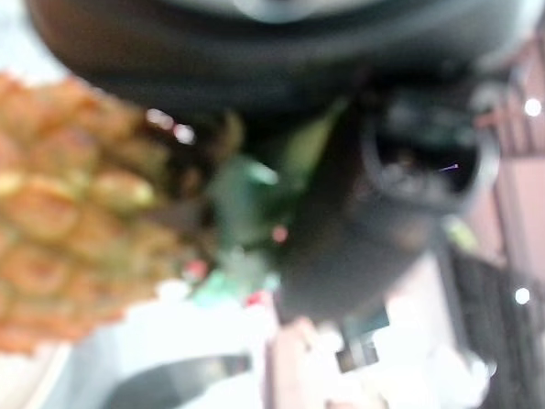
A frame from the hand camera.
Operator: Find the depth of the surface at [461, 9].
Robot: 1.6 inches
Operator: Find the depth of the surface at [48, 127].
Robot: 3.9 inches
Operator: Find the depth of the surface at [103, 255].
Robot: 3.7 inches
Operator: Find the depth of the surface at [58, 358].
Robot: 6.8 inches
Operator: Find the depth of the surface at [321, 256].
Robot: 2.9 inches
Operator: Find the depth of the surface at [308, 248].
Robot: 3.1 inches
